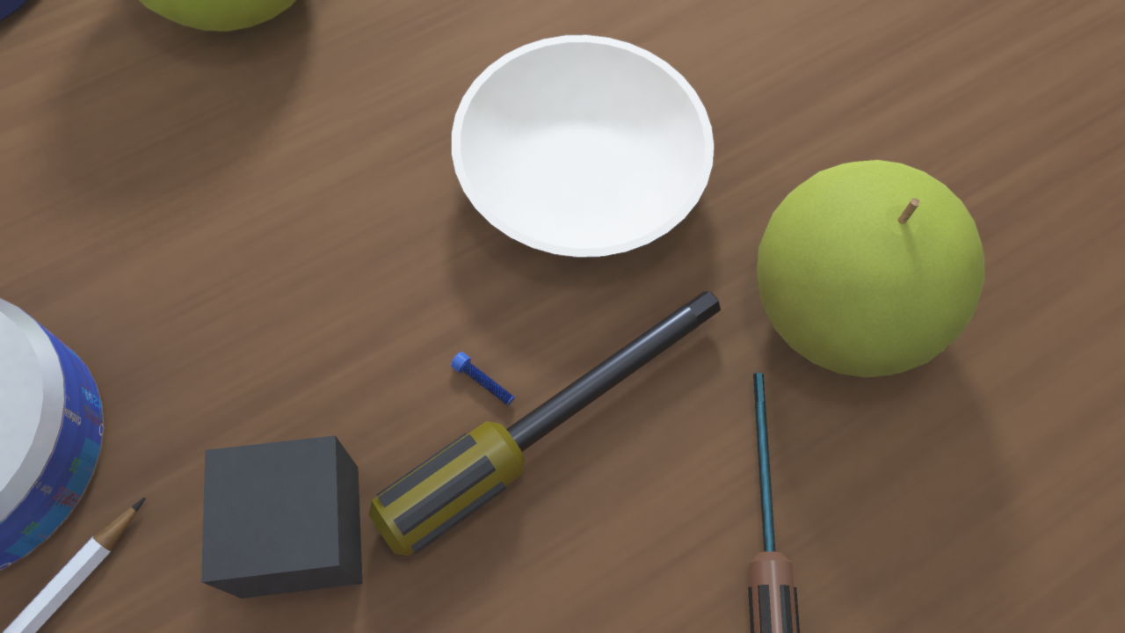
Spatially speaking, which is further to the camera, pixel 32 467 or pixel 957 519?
pixel 957 519

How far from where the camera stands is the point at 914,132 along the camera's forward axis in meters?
0.352

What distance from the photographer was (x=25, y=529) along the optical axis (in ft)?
0.880

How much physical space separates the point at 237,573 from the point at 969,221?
0.753 feet

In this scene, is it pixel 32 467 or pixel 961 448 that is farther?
pixel 961 448

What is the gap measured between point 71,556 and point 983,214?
1.070 ft

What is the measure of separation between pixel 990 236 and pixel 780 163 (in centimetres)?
7.9

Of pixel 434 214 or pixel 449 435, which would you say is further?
pixel 434 214

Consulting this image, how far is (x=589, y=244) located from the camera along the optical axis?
0.317 m

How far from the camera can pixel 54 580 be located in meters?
0.273

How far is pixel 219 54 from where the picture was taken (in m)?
0.359

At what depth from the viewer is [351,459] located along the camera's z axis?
11.20 inches

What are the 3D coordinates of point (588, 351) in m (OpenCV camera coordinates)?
(0.009, 0.012, 0.314)

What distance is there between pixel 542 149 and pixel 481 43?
5.7cm

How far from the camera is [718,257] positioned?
32.9cm

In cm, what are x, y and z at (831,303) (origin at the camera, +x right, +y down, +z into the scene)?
(7.7, -0.4, 26.7)

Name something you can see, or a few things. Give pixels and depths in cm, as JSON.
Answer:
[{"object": "bowl", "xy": [582, 146], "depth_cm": 34.1}, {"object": "screwdriver", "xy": [499, 449], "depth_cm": 27.9}]

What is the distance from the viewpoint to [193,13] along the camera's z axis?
1.075 ft
